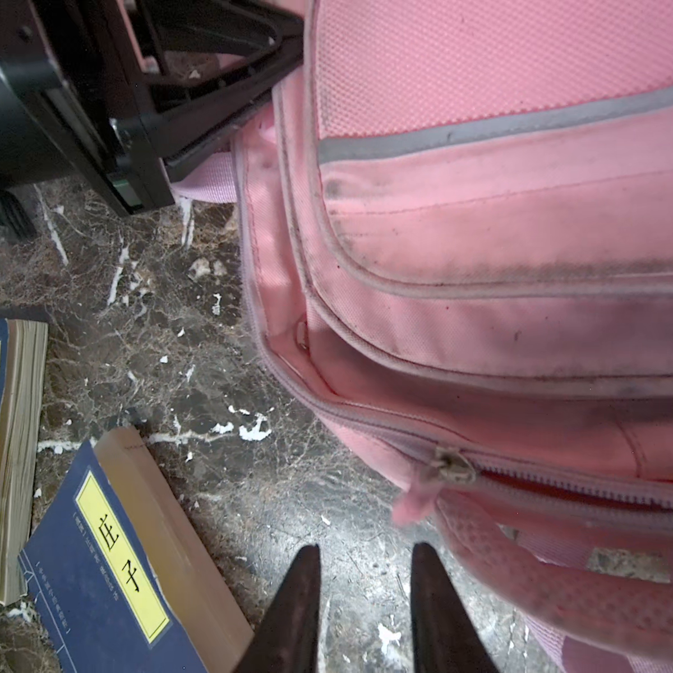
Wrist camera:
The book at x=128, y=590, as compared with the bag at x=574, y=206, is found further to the left in the image.
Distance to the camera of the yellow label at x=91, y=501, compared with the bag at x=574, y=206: farther.
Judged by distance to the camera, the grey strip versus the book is closer.
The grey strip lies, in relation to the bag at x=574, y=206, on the left side of it in the image.
